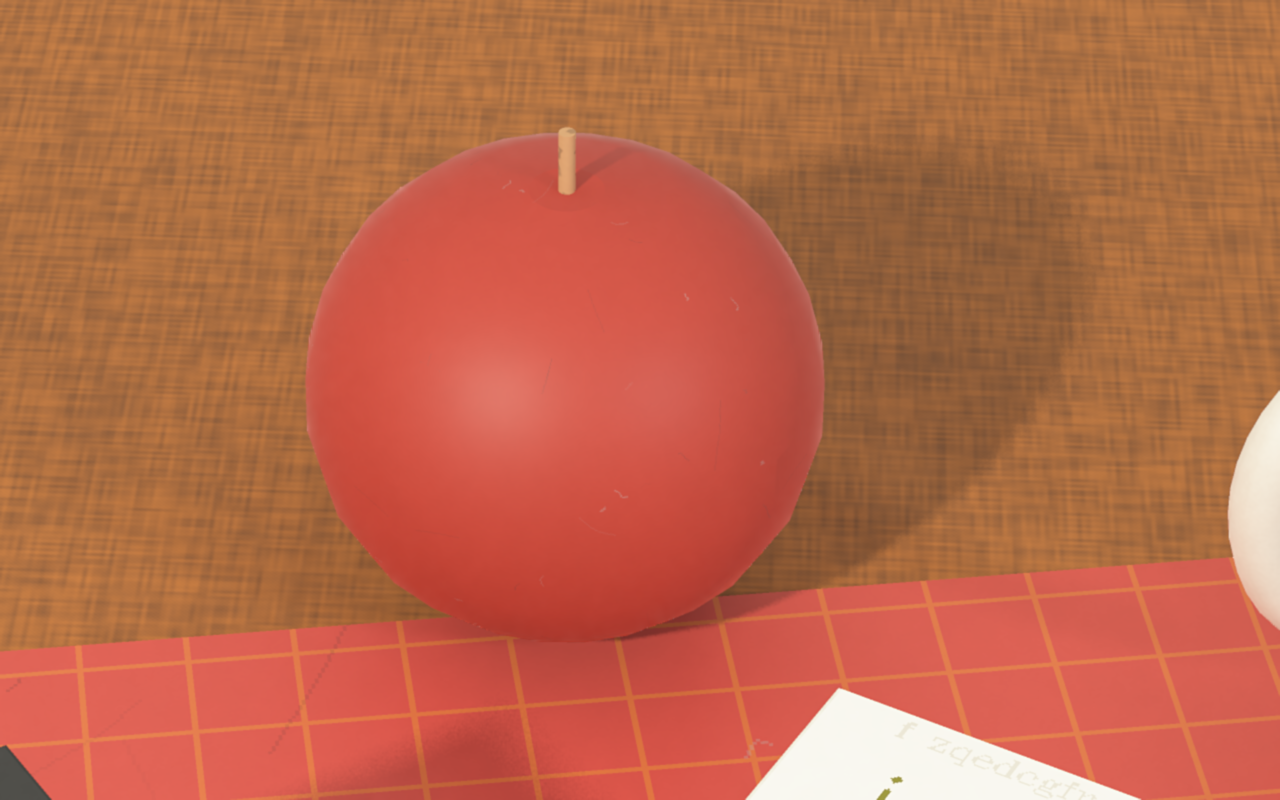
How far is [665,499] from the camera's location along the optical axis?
2.465ft

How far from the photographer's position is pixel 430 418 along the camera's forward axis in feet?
2.460

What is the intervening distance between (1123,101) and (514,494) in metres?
0.209

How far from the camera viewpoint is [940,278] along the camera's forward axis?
87.3 cm

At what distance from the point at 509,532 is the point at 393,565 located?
0.086 feet

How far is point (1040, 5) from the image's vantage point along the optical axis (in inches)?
37.10

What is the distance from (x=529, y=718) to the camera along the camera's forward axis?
77.8 centimetres

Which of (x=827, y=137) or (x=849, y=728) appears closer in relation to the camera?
(x=849, y=728)

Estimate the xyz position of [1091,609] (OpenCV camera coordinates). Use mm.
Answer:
(70, 32, 800)

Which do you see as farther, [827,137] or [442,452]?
[827,137]

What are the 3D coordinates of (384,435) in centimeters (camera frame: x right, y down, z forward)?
(-3.7, 0.5, 75.6)

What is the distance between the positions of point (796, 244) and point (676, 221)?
0.402 ft

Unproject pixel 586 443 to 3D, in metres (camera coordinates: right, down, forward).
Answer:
(-0.008, 0.006, 0.746)

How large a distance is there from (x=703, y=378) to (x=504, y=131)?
16.6cm

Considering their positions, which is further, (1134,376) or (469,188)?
(1134,376)

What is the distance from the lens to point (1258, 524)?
74.2 cm

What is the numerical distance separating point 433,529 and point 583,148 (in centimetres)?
6.3

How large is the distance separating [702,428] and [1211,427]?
0.123m

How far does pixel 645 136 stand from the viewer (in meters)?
0.906

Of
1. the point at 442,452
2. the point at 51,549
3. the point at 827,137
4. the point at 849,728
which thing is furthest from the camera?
the point at 827,137

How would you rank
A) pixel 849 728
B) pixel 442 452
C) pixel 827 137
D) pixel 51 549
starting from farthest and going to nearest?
pixel 827 137, pixel 51 549, pixel 442 452, pixel 849 728

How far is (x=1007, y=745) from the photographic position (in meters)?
0.774

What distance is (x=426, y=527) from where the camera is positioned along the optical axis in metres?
0.757
